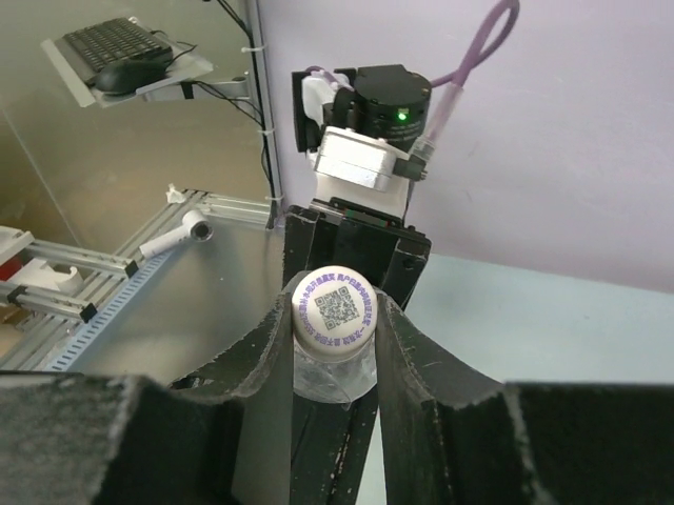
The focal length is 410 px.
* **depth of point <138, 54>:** 64.1 cm
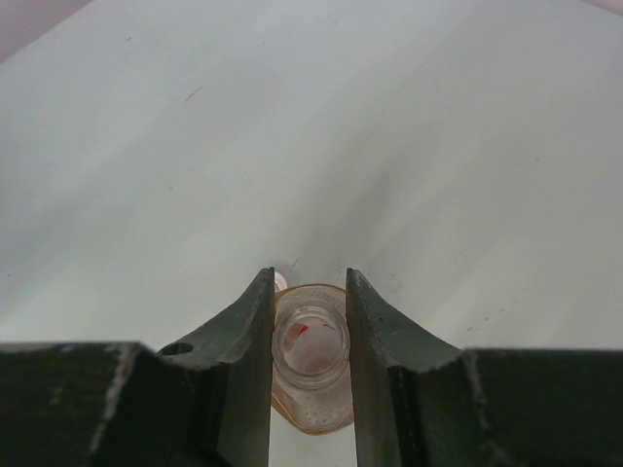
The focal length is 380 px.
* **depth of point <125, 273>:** 35.1 cm
